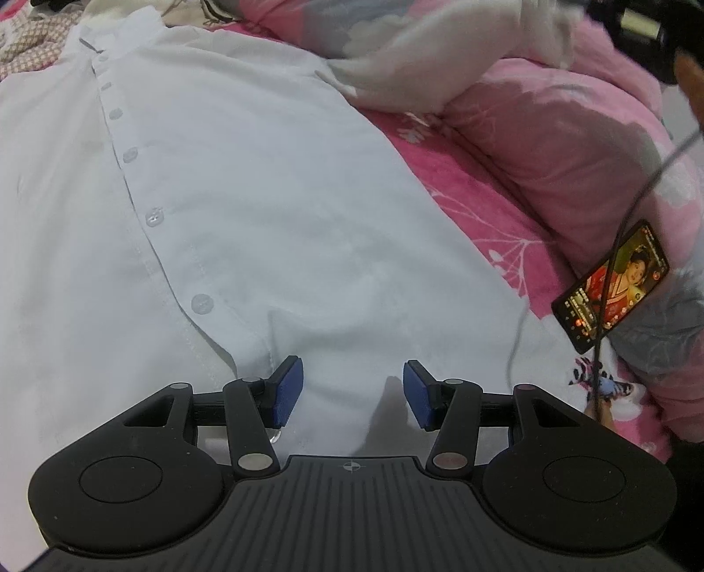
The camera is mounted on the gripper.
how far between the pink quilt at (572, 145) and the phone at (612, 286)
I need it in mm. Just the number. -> 159
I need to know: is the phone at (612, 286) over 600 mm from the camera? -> Nope.
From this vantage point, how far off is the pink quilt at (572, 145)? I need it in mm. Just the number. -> 270
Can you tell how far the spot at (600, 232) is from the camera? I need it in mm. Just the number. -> 286
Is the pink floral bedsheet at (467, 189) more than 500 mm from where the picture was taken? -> Nope.
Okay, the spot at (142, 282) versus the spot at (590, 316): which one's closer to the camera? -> spot at (142, 282)
